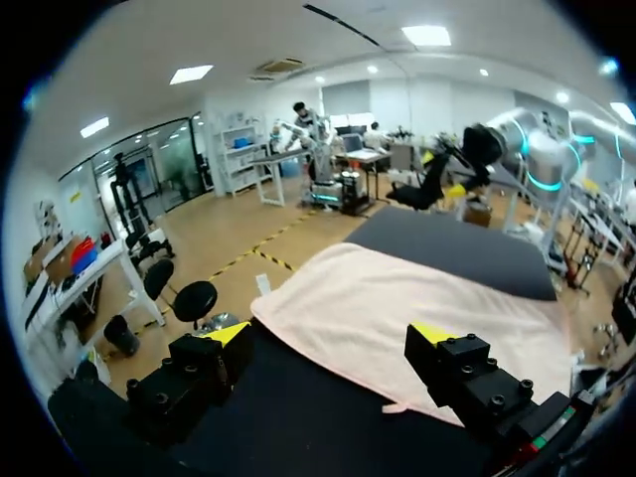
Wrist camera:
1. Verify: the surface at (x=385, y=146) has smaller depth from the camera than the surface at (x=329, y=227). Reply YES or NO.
NO
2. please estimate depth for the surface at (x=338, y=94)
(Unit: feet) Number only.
12.0
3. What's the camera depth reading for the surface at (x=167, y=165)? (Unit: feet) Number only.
9.9
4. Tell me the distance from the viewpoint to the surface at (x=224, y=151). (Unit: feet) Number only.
9.9
